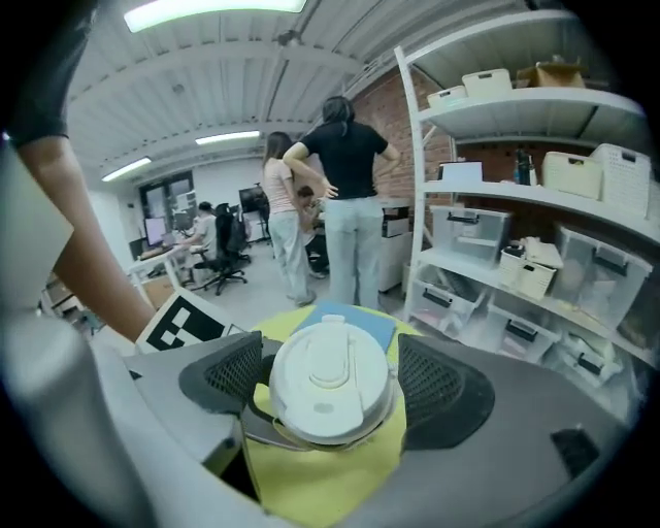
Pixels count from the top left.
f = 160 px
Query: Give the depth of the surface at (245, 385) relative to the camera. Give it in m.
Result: Roughly 0.064 meters from the viewpoint.
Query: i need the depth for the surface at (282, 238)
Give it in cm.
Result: Estimated at 131.7 centimeters.
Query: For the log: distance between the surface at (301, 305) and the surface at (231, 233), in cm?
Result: Around 140.9 centimeters, point to point.
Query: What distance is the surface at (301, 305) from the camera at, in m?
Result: Roughly 1.581 meters from the viewpoint.
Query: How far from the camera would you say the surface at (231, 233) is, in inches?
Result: I'd estimate 76.6 inches.
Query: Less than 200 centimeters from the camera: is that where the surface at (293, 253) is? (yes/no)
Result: yes
